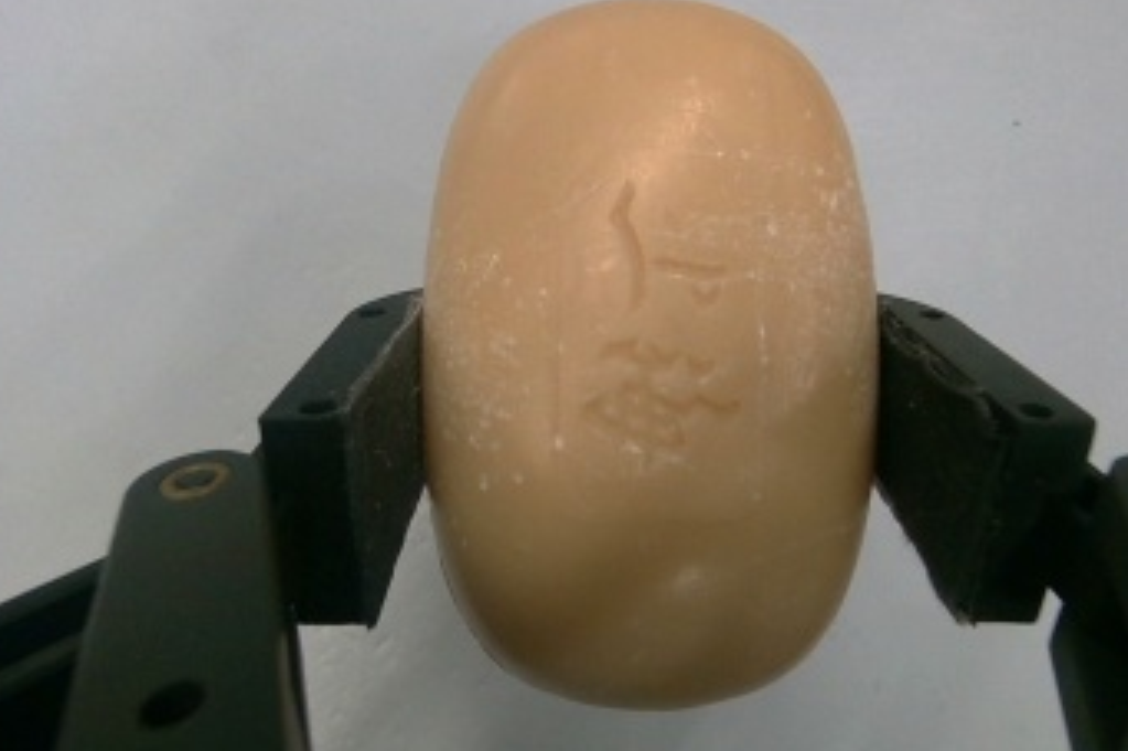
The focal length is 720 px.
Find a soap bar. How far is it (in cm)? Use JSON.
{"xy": [650, 289], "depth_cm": 8.1}
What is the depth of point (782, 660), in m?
0.089
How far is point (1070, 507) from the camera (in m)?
0.074
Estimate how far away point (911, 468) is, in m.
0.090
